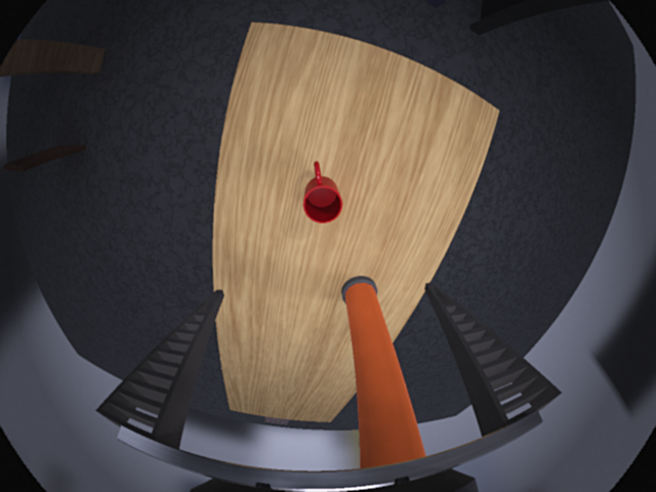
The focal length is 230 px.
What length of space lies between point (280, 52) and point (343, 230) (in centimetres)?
38.7

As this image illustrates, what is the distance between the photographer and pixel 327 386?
81.8 cm

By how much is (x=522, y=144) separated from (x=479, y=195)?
0.613 m

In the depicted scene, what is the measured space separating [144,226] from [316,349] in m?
1.644

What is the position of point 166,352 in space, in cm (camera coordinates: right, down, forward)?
(-6.7, 4.4, 7.3)

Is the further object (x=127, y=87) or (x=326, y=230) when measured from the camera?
(x=127, y=87)

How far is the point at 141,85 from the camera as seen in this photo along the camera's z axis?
92.9 cm

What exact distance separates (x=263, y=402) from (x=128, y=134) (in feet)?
6.180

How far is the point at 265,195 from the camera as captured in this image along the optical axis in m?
0.450

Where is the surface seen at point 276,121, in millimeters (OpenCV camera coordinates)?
(-96, -231, 383)

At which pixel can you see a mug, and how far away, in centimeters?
(322, 198), 45.7 centimeters

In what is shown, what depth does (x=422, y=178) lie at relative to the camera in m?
0.449

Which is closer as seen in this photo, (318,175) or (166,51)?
(318,175)

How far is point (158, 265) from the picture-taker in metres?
1.586

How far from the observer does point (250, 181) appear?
0.435 m

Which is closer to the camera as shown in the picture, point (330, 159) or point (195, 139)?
point (330, 159)

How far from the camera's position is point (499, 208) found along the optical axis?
1504mm

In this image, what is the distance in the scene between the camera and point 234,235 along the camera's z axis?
1.599ft
